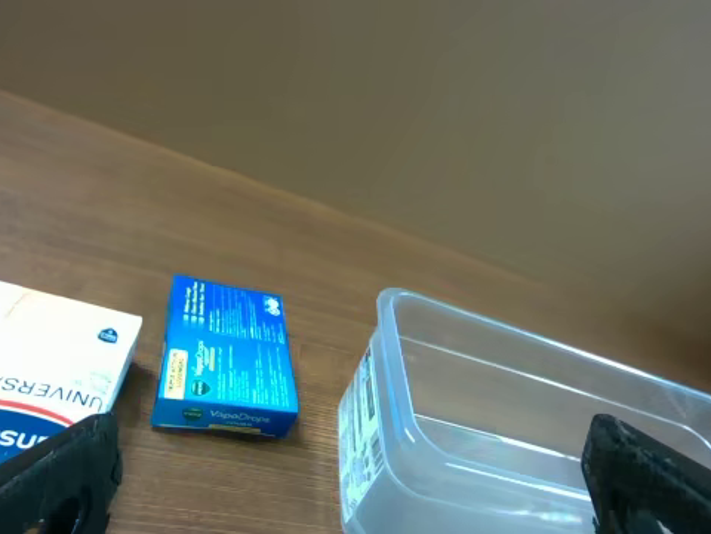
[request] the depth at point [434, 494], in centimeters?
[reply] 22.2 cm
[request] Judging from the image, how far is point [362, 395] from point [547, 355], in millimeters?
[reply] 138 mm
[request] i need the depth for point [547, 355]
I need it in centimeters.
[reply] 33.4 cm
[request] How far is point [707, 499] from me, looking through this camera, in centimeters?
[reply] 6.3 cm
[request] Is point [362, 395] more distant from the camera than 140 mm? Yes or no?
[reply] yes
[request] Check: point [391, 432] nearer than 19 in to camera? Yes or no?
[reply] yes
